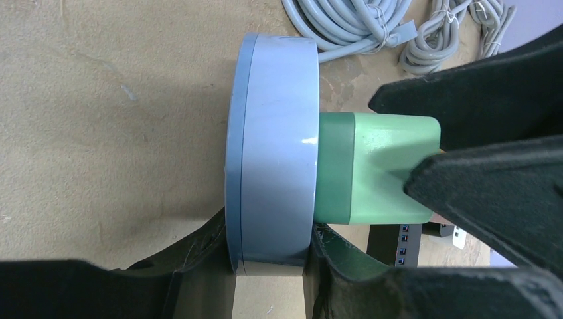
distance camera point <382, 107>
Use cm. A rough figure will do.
Somewhere near 14 cm.
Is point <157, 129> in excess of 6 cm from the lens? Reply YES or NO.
YES
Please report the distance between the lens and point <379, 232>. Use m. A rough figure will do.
About 0.28 m from the camera.
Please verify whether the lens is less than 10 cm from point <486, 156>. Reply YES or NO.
YES
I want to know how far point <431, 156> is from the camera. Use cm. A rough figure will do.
Somewhere near 8 cm.
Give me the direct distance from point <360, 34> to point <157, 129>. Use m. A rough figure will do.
Estimated: 0.16 m.
